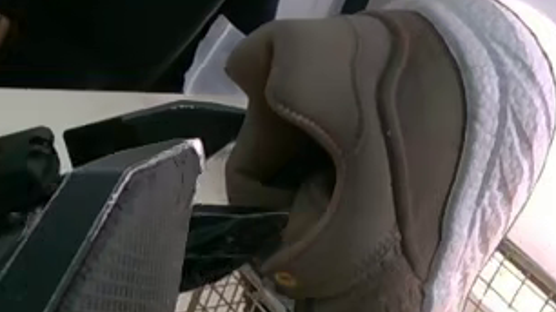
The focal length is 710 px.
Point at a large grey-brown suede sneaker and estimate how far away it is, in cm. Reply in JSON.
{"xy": [398, 127], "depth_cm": 24.3}
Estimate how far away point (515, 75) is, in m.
0.265
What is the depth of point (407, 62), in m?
0.253
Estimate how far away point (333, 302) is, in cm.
26.2
